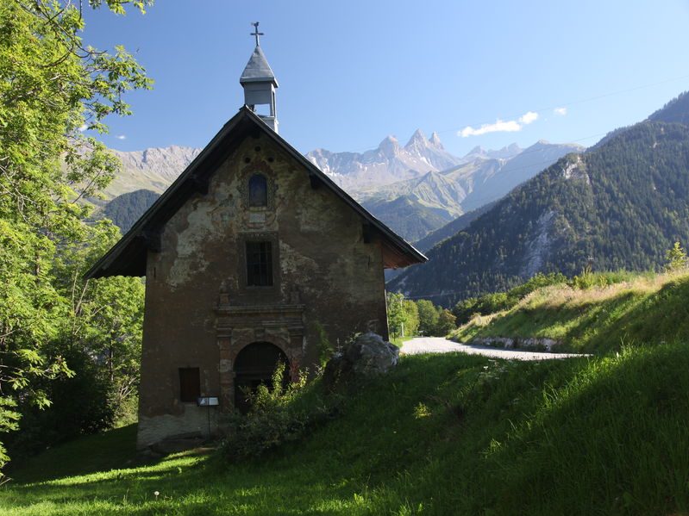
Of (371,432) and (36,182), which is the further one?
(36,182)

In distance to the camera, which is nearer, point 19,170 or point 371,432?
point 371,432

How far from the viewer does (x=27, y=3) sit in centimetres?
991

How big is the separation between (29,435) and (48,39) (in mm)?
15850

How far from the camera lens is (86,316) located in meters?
26.3

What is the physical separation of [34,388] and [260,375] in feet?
39.5

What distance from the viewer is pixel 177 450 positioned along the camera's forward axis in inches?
565

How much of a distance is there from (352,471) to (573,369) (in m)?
3.32

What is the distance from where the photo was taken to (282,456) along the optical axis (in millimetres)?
9352

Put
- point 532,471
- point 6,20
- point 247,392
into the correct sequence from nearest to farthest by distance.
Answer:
point 532,471 → point 6,20 → point 247,392

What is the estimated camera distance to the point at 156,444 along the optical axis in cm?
1444

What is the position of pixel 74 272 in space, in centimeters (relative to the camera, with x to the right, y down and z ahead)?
(-1456, 79, 2693)

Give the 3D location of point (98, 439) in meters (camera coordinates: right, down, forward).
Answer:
(-9.92, 7.33, 20.16)

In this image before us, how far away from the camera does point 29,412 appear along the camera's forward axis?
68.4 ft

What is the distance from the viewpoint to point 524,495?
4109mm

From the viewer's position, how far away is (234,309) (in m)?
14.9

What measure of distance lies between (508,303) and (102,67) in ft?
212

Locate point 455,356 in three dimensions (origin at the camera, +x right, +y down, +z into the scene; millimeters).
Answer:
(2288, 2028, 10517)

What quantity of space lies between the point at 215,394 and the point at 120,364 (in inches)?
681

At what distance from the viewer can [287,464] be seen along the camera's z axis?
28.9ft

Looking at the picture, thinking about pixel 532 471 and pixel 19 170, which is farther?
pixel 19 170

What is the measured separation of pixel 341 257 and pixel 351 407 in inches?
248

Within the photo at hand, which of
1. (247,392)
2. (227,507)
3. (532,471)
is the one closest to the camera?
(532,471)
